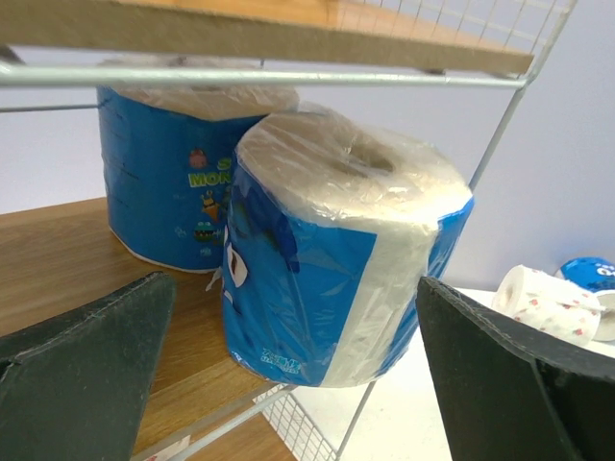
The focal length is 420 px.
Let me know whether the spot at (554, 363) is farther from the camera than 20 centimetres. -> no
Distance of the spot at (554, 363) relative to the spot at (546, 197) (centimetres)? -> 68.8 centimetres
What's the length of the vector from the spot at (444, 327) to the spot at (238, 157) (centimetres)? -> 10.2 centimetres
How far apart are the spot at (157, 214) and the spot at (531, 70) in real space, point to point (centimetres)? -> 20.0 centimetres
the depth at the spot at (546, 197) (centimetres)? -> 66.3 centimetres
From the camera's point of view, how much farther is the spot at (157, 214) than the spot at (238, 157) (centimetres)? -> 6.0 centimetres
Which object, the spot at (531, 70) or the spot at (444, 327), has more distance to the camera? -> the spot at (531, 70)
